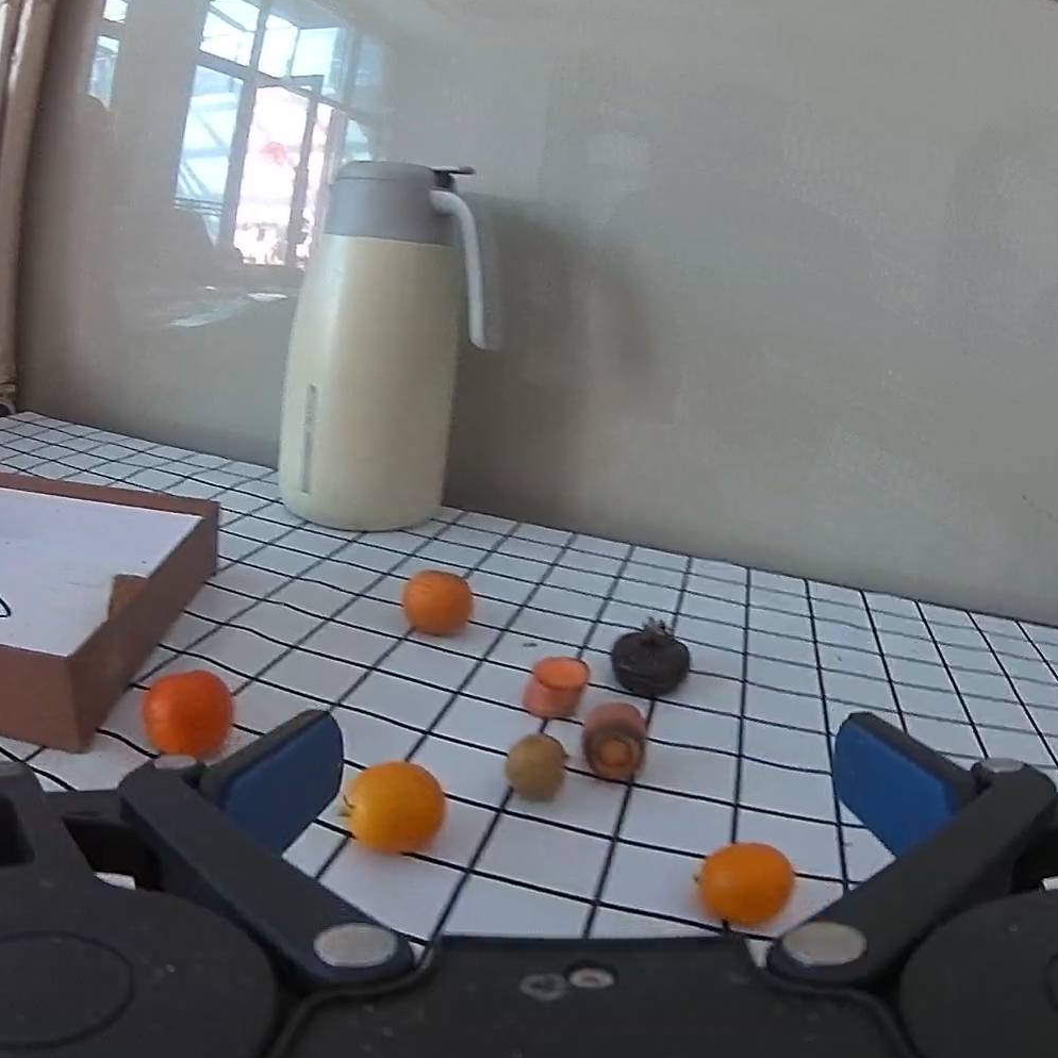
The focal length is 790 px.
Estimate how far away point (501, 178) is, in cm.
62.5
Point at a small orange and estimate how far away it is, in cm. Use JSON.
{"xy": [745, 881], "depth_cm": 25.0}
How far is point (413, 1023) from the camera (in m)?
0.05
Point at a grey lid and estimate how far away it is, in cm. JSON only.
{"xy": [378, 199], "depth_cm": 51.6}
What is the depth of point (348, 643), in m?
0.42
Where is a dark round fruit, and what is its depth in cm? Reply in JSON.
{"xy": [650, 661], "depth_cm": 41.0}
